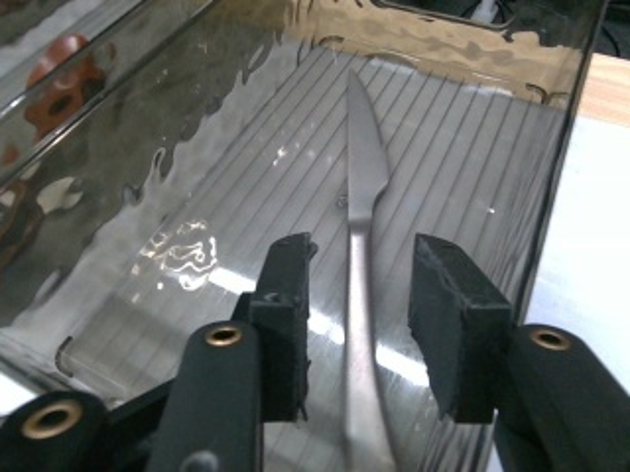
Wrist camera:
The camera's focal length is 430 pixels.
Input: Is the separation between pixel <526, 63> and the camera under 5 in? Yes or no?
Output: No
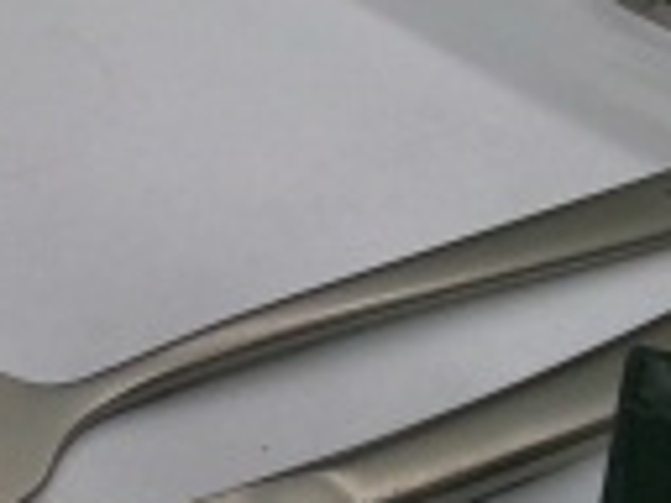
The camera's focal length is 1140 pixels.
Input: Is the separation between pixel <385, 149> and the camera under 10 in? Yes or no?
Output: Yes
